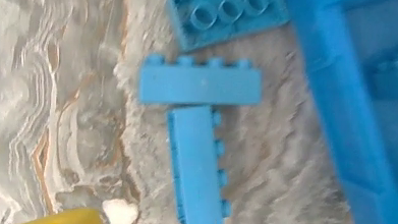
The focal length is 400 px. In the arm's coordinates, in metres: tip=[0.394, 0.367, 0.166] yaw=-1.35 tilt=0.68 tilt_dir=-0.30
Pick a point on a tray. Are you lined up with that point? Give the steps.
Tray: pixel (331, 62)
Where the gripper would land, going straight down: (169, 172)
Error right in the picture ≈ 0.078 m
Error up in the picture ≈ 0.054 m
Picture right, in the arm's axes = (cos(yaw), sin(yaw)) = (cos(-1.35), sin(-1.35)) = (0.219, -0.976)
Picture up, in the arm's axes = (-sin(yaw), cos(yaw)) = (0.976, 0.219)
Move = error right * picture right + error up * picture up = 0.078 * (0.219, -0.976) + 0.054 * (0.976, 0.219) = (0.070, -0.064) m
Goal = tip + move = (0.394, 0.367) + (0.070, -0.064) = (0.464, 0.303) m
Length of the move = sqrt(0.070^2 + (-0.064)^2) = 0.095 m
Lined up (within 0.02 m)? 0.095 >= 0.02, so no
